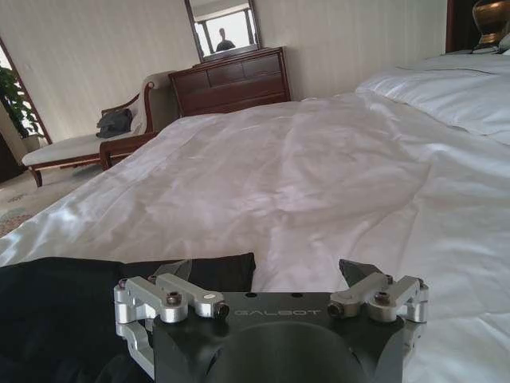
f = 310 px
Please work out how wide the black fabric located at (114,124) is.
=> ~241 mm
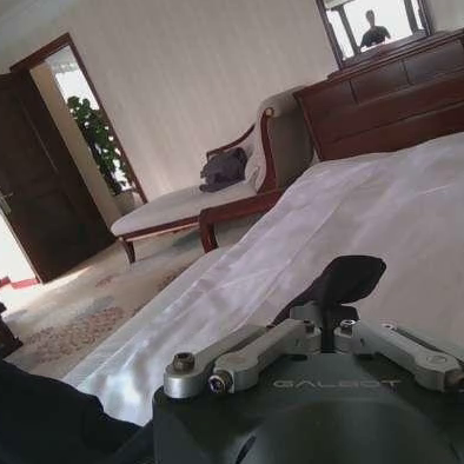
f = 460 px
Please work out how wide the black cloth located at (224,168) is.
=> ~357 mm
